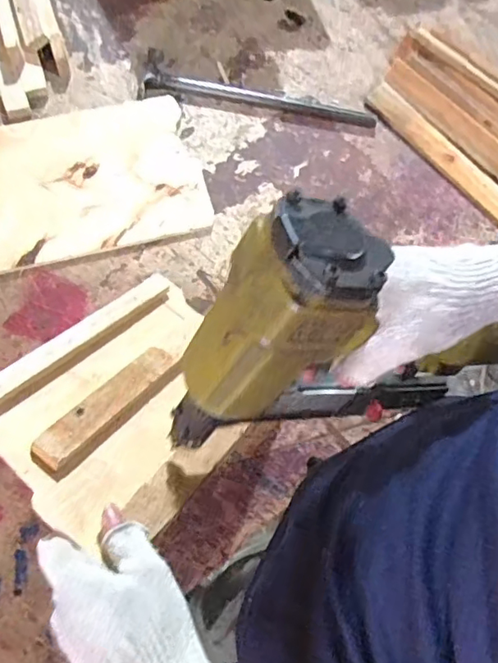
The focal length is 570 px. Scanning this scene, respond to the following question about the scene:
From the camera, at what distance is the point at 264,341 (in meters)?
0.306

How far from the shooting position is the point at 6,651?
500 millimetres

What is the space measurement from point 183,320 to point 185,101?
0.305m

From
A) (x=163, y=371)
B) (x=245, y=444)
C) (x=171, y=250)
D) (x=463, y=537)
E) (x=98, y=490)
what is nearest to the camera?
(x=463, y=537)

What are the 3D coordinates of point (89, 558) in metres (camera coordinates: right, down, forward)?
(-0.111, 0.159, 0.388)

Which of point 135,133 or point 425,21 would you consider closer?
point 135,133

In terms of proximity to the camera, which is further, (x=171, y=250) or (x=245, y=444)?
(x=171, y=250)

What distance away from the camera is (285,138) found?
2.373ft

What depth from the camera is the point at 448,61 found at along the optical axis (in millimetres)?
735

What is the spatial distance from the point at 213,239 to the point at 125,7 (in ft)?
1.181

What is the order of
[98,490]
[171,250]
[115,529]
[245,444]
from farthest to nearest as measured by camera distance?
1. [171,250]
2. [245,444]
3. [98,490]
4. [115,529]

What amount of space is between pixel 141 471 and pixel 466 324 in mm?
273

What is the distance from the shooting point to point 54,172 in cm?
65.7

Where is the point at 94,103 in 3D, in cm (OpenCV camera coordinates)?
(-19.2, -28.2, 71.3)

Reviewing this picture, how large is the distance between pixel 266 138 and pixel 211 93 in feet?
0.293

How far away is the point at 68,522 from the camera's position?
1.345 ft

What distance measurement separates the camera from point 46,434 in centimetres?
43.5

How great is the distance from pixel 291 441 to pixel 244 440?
0.162 feet

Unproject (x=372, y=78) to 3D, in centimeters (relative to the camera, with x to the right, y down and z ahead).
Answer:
(15.7, -32.4, 75.6)

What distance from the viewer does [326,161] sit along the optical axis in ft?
2.363

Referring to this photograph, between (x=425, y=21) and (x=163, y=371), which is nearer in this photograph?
(x=163, y=371)

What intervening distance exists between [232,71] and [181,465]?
0.524 m

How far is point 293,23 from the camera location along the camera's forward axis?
785 millimetres
